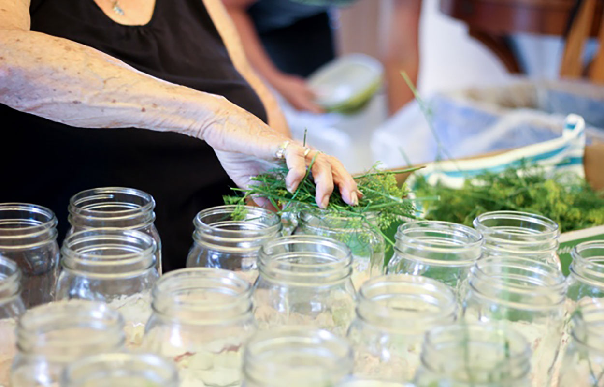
Question: For this image, determine the depth of point x=6, y=286. I need it in cm.
Answer: 90.6

Question: Which would the camera see as farther away: point x=354, y=197 or the glass jar mouth at x=70, y=326?
Answer: point x=354, y=197

Question: Depth estimate for the clear glass jar at x=111, y=273, please. I need it in cm.
Answer: 95.3

